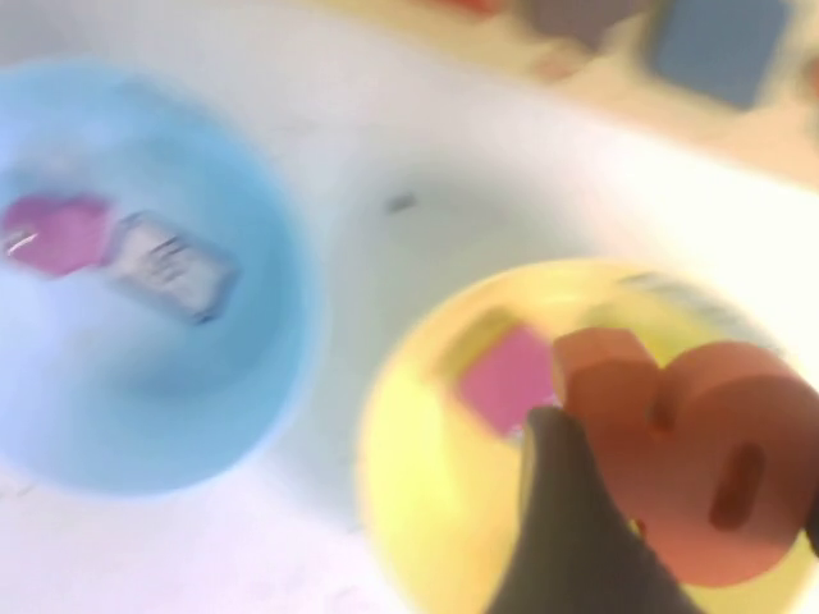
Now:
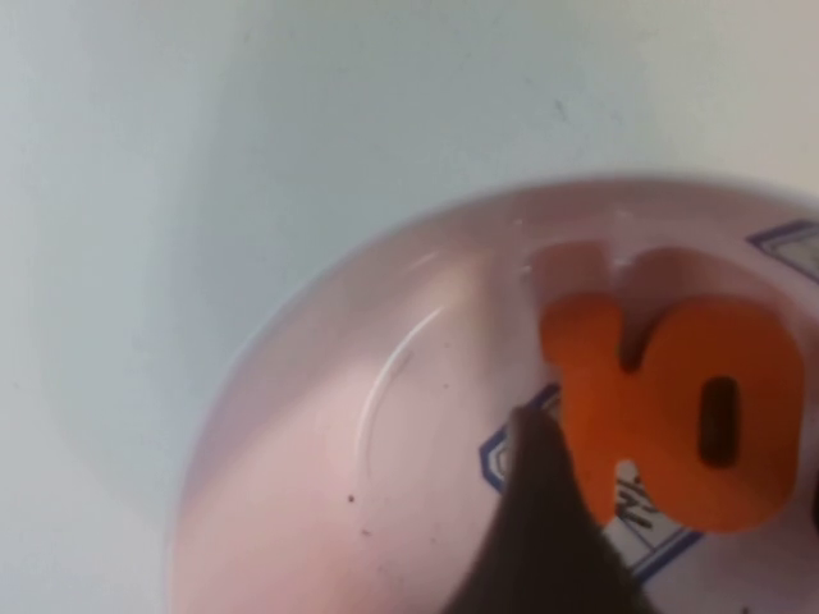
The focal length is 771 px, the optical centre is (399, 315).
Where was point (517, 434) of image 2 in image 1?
on the gripper
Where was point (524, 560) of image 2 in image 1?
on the gripper
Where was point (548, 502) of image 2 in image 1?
on the gripper
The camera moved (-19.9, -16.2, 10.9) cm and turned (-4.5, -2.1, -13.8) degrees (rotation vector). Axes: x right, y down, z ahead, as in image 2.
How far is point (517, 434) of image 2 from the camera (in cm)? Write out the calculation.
Same point in image 1: it moves with the camera, so can't triangulate
Depth by eye ~ 10.3 cm
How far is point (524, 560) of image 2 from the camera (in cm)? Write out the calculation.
Same point in image 1: it moves with the camera, so can't triangulate
Depth by eye ~ 7.2 cm
